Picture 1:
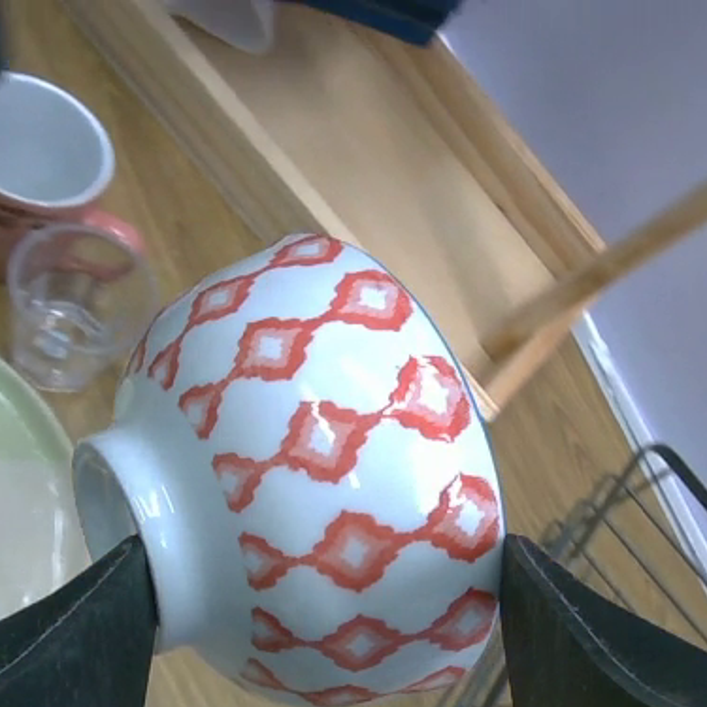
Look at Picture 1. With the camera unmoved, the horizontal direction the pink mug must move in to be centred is right.
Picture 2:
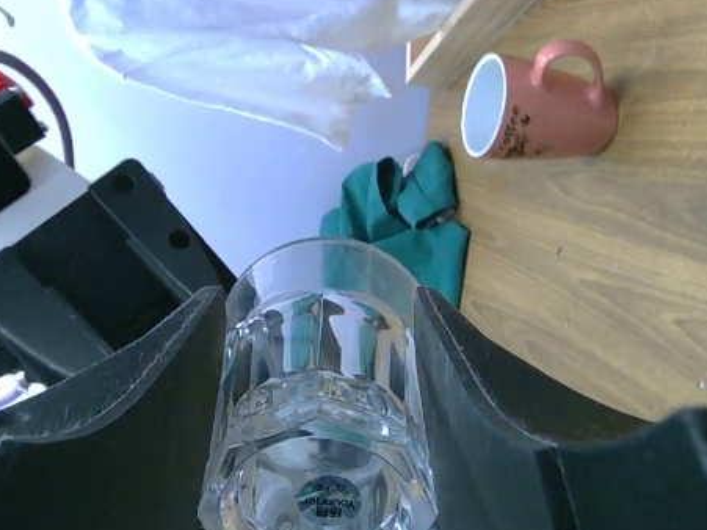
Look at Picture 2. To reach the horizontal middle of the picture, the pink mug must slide left.
